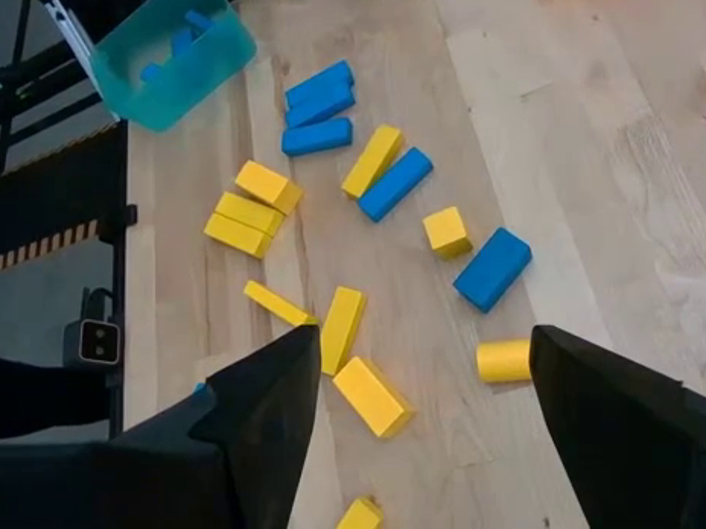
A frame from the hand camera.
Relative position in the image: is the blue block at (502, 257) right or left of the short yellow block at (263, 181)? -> right
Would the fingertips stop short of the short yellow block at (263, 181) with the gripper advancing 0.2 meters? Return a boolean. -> true
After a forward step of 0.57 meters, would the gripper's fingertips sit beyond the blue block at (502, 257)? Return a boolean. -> true
